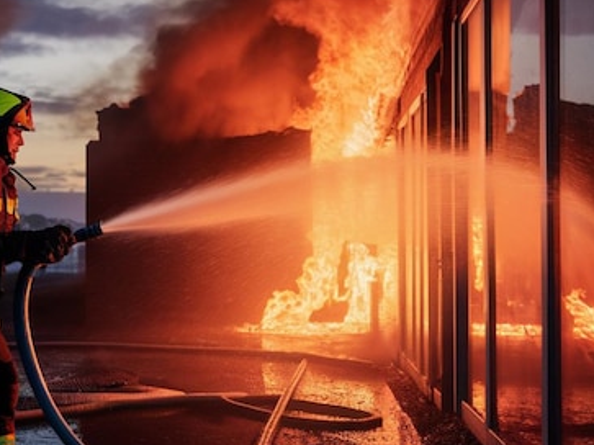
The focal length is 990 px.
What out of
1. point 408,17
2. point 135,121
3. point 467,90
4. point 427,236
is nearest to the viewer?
point 467,90

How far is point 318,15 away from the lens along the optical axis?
37.3 feet

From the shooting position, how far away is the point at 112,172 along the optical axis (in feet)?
53.4

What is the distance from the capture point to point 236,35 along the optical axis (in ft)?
54.3

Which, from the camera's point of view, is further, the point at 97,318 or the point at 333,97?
the point at 97,318

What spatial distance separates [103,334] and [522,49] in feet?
32.6

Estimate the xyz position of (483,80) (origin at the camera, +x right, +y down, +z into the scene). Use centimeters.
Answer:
(103, -79, 557)

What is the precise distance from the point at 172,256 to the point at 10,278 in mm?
17048

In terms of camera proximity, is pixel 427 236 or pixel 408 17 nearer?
pixel 427 236

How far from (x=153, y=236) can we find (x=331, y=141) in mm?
4326

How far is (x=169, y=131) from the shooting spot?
53.8 feet

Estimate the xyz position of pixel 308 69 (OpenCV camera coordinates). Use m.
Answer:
(0.19, -2.58, 16.70)

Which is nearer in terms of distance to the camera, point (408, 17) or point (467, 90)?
point (467, 90)

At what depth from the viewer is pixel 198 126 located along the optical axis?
1655 cm

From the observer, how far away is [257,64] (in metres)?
16.7

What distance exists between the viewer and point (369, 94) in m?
12.1

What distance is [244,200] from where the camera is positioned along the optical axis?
18.8 meters

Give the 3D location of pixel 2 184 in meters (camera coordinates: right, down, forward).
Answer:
(-1.38, -0.18, 4.53)

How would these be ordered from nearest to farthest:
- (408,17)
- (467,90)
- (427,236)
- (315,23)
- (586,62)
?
(586,62)
(467,90)
(427,236)
(408,17)
(315,23)

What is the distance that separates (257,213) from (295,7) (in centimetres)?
544

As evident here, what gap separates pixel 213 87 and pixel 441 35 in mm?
9974

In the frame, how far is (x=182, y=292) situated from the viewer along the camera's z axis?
55.1ft

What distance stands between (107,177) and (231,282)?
2761 millimetres
